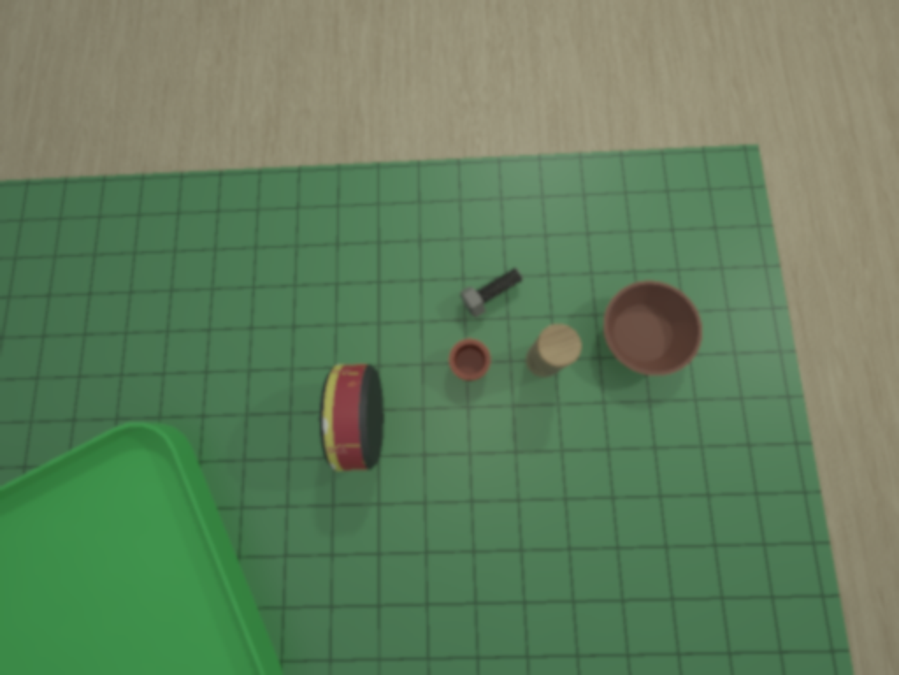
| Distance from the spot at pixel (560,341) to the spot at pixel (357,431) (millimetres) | 166 |
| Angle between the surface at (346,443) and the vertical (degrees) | 60 |
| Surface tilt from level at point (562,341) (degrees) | 0 |
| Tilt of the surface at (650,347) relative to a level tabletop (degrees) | 0 |
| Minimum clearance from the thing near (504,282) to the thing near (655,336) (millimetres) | 78 |
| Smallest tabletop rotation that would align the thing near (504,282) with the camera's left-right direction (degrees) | 31 |
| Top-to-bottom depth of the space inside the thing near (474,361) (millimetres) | 20 |
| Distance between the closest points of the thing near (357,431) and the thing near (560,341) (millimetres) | 130 |
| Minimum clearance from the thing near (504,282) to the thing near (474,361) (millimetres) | 22 |
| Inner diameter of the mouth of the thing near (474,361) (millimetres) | 28 |
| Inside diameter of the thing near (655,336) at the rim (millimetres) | 77 |
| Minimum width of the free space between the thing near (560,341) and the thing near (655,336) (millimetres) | 34 |
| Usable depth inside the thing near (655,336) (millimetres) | 23 |
